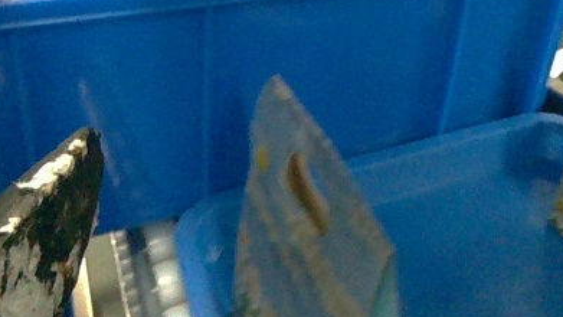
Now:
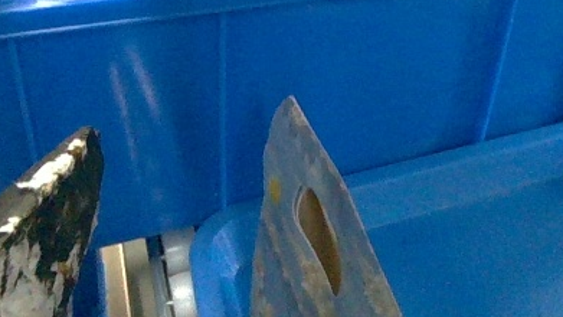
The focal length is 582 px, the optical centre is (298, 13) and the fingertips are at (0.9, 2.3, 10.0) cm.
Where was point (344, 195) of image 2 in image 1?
[329, 151]
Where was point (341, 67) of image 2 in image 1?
[313, 61]
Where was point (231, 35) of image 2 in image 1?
[213, 30]
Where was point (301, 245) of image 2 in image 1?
[288, 203]
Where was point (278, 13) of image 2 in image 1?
[256, 10]
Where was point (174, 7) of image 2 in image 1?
[165, 2]
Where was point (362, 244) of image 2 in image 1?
[346, 185]
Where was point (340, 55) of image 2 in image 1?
[312, 50]
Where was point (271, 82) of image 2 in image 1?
[250, 77]
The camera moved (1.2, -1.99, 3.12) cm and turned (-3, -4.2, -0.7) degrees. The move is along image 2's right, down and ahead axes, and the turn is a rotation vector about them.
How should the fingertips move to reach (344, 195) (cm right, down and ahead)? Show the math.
In image 1: (329, 151)
Lens distortion: small
Without the rotation = (329, 151) rotated by (3, 4.2, 0.7) degrees = (370, 121)
Parallax in y = 121 - 195 = -74 px
Pixels from centre = 121 - 13 = 108 px
Depth = (focal length · move down - pixels from centre · move ahead) / parallax = (582 · (-1.99) - 108 · 3.12) / (-74) = (-1158.18 - 336.96) / (-74) = -1495.14 / (-74) = 20.2 cm
Right of the camera = (x - centre x) · depth / focal length = (344 - 298) · 20.2 / 582 = 1.6 cm
Down from the camera = (y - centre y) · depth / focal length = (195 - 13) · 20.2 / 582 = 6.3 cm
Offset = (right, down, depth) - fingertips = (1.6, 6.3, 20.2) - (0.9, 2.3, 10.0) = (0.7, 4.0, 10.2) cm
Would closing now pinch that exact spot? no
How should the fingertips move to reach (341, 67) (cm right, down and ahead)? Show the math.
In image 1: (313, 61)
Lens distortion: small
Without the rotation = (313, 61) rotated by (3, 4.2, 0.7) degrees = (355, 31)
Parallax in y = 31 - 67 = -36 px
Pixels from centre = 31 - 13 = 18 px
Depth = (focal length · move down - pixels from centre · move ahead) / parallax = (582 · (-1.99) - 18 · 3.12) / (-36) = (-1158.18 - 56.16) / (-36) = -1214.34 / (-36) = 33.7 cm
Right of the camera = (x - centre x) · depth / focal length = (341 - 298) · 33.7 / 582 = 2.5 cm
Down from the camera = (y - centre y) · depth / focal length = (67 - 13) · 33.7 / 582 = 3.1 cm
Offset = (right, down, depth) - fingertips = (2.5, 3.1, 33.7) - (0.9, 2.3, 10.0) = (1.6, 0.8, 23.7) cm
Would closing now pinch that exact spot? no
